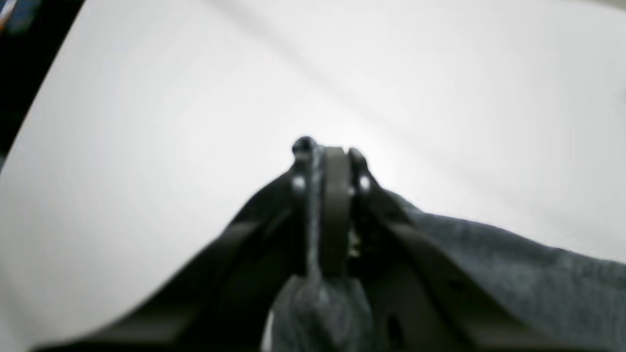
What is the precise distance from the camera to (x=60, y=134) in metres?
0.280

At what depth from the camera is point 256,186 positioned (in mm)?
244

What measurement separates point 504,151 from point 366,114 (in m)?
0.113

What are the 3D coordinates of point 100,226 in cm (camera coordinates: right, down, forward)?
(-16.6, 4.0, 24.3)

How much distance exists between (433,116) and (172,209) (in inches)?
8.82

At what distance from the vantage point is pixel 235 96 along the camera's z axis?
0.280 metres

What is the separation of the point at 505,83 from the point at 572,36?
88 mm

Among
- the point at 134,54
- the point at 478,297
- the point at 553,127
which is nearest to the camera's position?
the point at 478,297

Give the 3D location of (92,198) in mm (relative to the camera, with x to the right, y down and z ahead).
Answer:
(-180, 19, 253)

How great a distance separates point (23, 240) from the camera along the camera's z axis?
9.59 inches

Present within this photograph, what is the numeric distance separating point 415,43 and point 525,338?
28.8 cm

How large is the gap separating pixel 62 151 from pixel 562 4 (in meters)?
0.484

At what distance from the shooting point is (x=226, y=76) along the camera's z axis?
0.289 meters

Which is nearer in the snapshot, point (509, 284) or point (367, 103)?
point (509, 284)

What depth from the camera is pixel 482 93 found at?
25.9 centimetres

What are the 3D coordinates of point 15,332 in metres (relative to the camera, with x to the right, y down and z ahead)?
(-0.212, 0.112, 0.217)

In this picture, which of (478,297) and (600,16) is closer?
(478,297)

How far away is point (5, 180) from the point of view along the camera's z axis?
26.7cm

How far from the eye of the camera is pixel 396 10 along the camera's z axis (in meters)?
0.304

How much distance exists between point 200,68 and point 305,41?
102 millimetres

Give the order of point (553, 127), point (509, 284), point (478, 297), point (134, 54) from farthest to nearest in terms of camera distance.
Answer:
point (134, 54), point (553, 127), point (509, 284), point (478, 297)

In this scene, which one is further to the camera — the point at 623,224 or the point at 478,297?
the point at 623,224

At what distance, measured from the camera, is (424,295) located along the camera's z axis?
6.1cm
